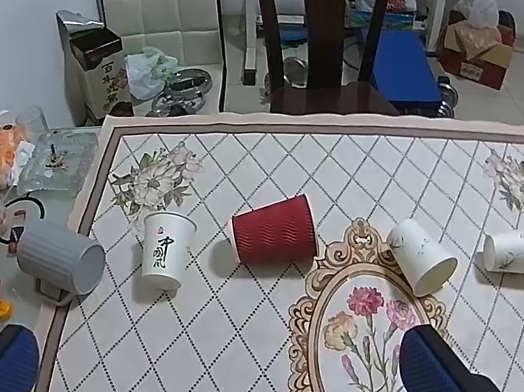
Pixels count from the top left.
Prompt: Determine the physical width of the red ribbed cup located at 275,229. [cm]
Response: 10.4 cm.

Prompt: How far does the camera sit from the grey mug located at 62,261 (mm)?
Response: 540 mm.

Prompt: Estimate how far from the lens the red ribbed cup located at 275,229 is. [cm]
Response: 55.2 cm.

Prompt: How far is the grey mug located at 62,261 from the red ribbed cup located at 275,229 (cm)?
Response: 27.7 cm.

